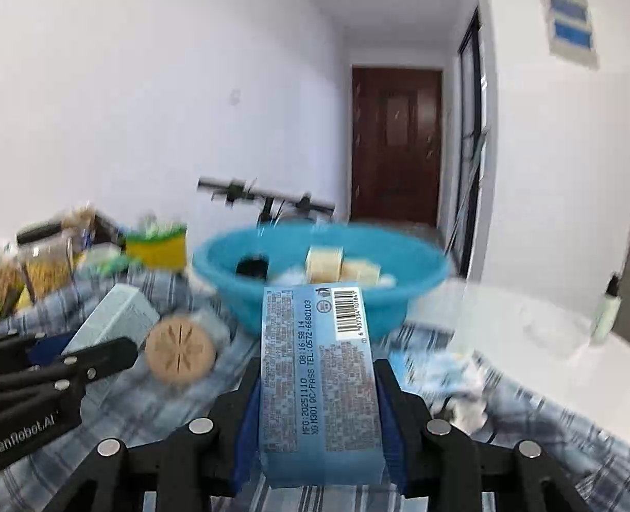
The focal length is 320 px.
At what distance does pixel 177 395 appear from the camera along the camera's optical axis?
0.284 metres

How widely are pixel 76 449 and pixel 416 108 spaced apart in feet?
14.267

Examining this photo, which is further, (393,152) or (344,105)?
(393,152)

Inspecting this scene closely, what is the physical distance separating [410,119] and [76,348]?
4277mm

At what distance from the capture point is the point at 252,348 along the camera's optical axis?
372mm

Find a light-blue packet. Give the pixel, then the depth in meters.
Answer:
[322,384], 0.107 meters

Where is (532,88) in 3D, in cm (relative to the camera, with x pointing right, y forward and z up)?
(106.7, 113.6, 86.6)

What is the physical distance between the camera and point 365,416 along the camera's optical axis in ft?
0.324

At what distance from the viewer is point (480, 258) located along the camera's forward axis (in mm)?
1585

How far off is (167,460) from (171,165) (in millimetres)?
1194

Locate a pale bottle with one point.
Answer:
(607, 309)

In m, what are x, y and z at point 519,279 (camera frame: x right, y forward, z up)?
(1.108, 1.459, -0.103)

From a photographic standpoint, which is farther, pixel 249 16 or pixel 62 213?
pixel 249 16

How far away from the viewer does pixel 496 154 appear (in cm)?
133.4

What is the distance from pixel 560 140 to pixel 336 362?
5.714ft

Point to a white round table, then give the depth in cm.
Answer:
[575, 358], 31.8 cm

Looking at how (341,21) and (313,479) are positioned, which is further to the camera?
(341,21)

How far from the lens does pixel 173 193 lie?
3.618 ft

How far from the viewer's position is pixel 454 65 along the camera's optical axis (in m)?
2.766

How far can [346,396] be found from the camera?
104 mm
